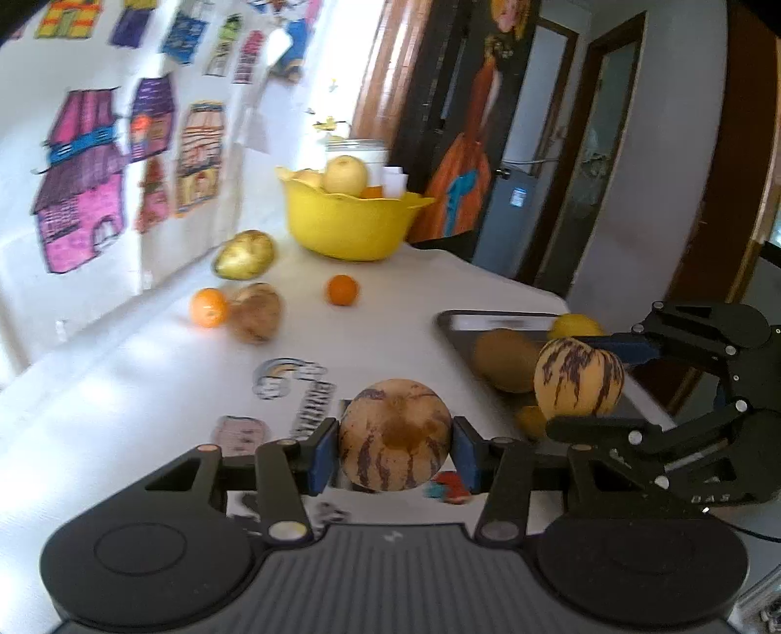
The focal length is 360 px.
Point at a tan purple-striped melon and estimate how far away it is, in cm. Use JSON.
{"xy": [394, 434], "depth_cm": 13.5}
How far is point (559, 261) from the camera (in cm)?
220.4
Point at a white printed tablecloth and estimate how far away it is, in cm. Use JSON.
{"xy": [146, 390], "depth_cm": 19.5}
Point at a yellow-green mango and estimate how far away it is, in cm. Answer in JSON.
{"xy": [243, 255], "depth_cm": 33.8}
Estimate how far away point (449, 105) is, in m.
0.770
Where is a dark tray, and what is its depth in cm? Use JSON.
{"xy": [453, 322], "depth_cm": 37.9}
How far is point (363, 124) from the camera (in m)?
0.510
